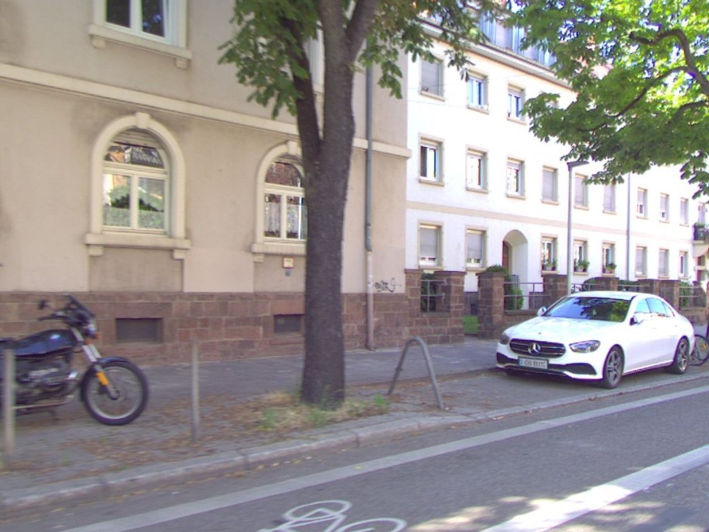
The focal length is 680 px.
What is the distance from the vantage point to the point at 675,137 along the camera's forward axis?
654 inches

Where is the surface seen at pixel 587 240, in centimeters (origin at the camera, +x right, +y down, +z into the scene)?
(1090, -111, 3247)

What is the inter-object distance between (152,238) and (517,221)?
20369mm

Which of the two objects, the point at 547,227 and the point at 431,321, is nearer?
the point at 431,321

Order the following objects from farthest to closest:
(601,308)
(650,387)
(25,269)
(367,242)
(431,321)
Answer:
1. (431,321)
2. (367,242)
3. (601,308)
4. (650,387)
5. (25,269)

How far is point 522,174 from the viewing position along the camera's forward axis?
94.6ft

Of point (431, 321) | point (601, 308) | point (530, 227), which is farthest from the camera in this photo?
point (530, 227)

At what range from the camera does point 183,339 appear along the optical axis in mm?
10869

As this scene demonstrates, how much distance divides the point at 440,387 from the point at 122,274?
5097mm

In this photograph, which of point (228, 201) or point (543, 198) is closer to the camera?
point (228, 201)

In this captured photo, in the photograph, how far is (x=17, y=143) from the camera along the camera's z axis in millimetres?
9182

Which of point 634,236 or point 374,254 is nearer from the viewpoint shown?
point 374,254

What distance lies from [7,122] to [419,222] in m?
16.5

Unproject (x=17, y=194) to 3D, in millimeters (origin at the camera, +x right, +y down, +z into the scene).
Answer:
(-4681, -952, 9155)

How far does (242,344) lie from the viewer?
459 inches

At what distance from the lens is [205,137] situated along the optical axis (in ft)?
36.9

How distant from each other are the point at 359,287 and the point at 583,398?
5.32 m

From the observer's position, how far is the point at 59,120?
957 cm

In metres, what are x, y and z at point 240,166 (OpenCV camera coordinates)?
(-2.00, -1.66, 11.72)

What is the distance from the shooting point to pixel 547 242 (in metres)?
30.2

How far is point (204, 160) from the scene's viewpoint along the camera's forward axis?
11250 mm

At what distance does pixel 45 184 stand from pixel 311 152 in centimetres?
425

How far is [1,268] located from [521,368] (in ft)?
26.2
